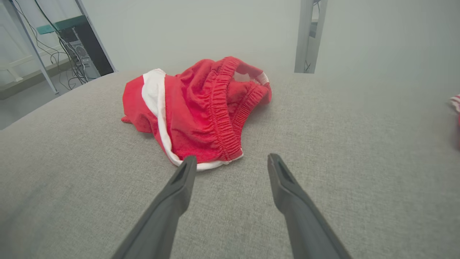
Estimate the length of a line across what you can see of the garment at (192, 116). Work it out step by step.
True size ≈ 18.1 cm
Endpoints: (136, 128), (269, 101)
Apparent size = sqrt((269 - 136)^2 + (128 - 101)^2) = 136 px
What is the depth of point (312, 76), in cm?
33.3
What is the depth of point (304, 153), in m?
0.18
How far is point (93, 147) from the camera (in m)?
0.24
